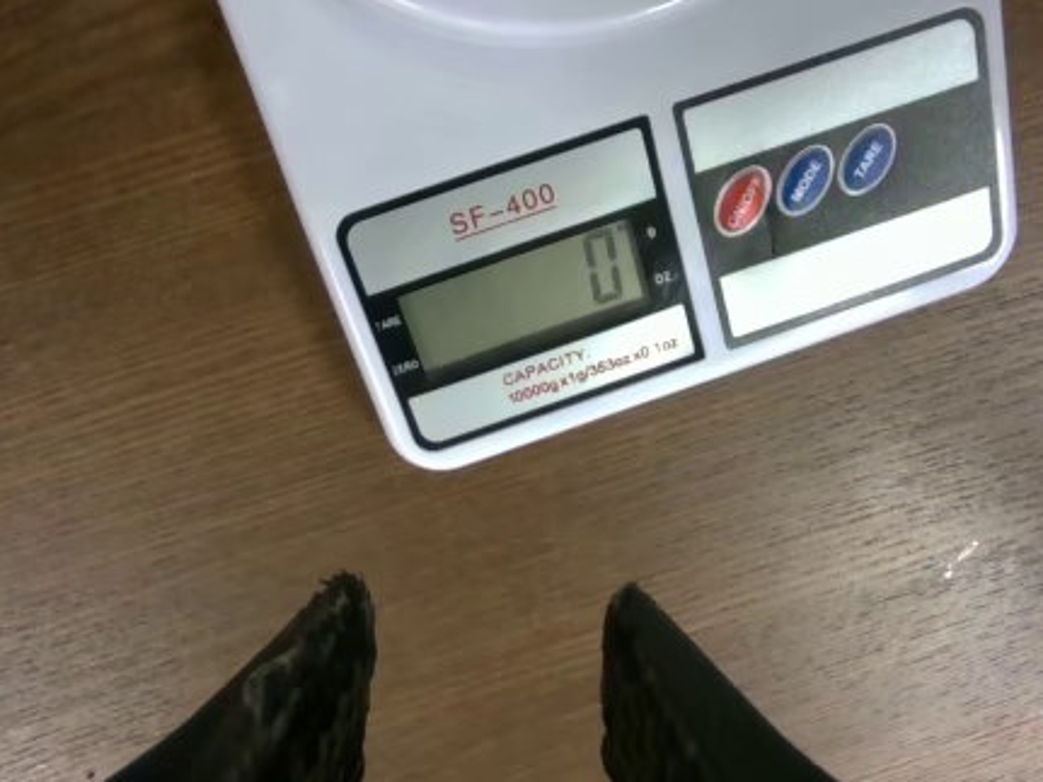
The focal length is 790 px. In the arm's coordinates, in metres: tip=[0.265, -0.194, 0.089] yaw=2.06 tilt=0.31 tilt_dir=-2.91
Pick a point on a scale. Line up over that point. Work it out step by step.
Scale: pixel (637, 122)
Going straight down, the gripper lands at: (467, 442)
Gap right in the picture: about 0.035 m
Gap up in the picture: about 0.070 m
Picture right, in the arm's axes = (cos(yaw), sin(yaw)) = (cos(2.06), sin(2.06)) = (-0.470, 0.883)
Picture up, in the arm's axes = (-sin(yaw), cos(yaw)) = (-0.883, -0.470)
Move = gap right * picture right + gap up * picture up = 0.035 * (-0.470, 0.883) + 0.070 * (-0.883, -0.470) = (-0.078, -0.002) m
Goal = tip + move = (0.265, -0.194) + (-0.078, -0.002) = (0.187, -0.196) m
Length of the move = sqrt((-0.078)^2 + (-0.002)^2) = 0.078 m
Lined up to begin with (within 0.02 m)? 0.078 >= 0.02, so no
